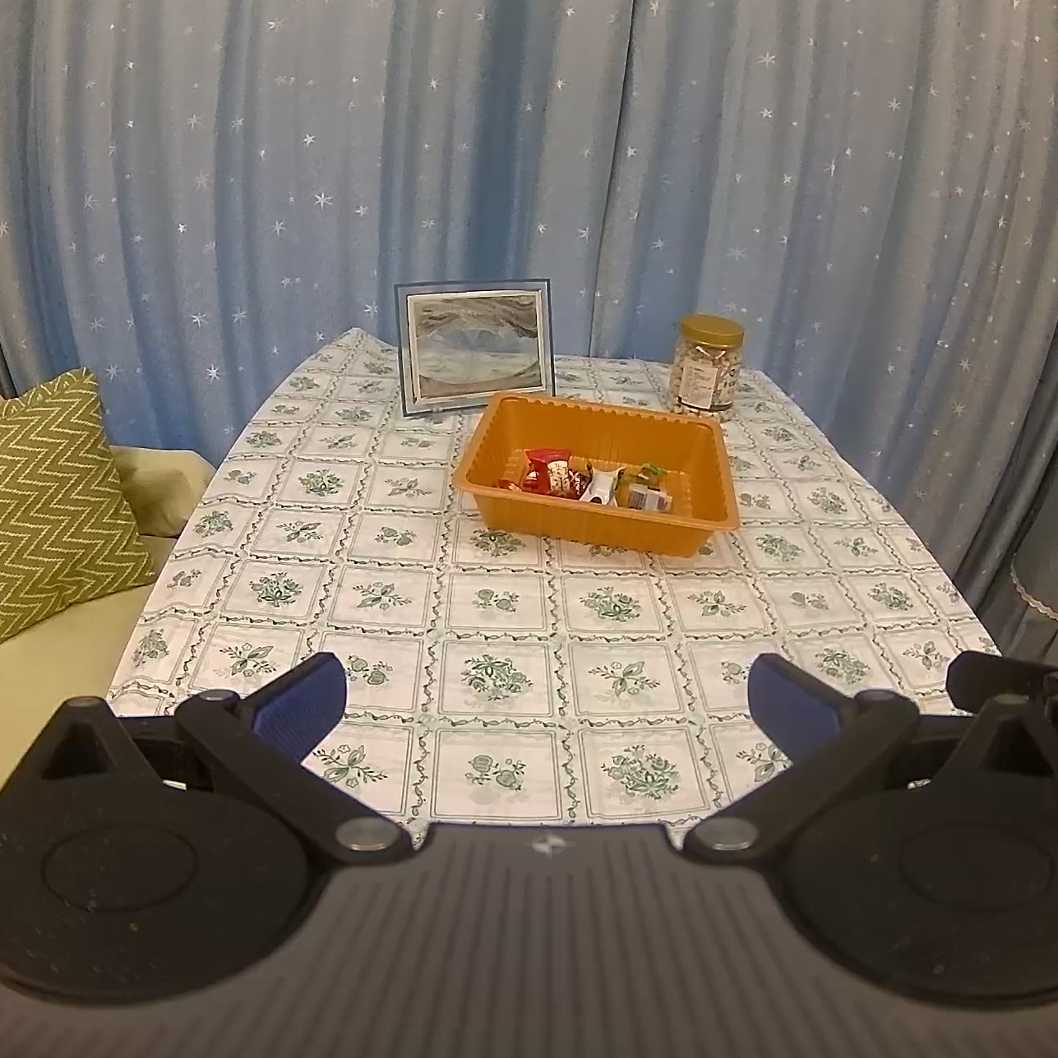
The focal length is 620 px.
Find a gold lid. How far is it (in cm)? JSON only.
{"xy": [703, 329], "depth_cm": 81.2}
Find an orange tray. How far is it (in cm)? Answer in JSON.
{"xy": [612, 436], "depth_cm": 72.3}
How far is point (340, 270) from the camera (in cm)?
96.8
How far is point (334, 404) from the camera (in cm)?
80.9
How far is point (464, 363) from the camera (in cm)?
79.5
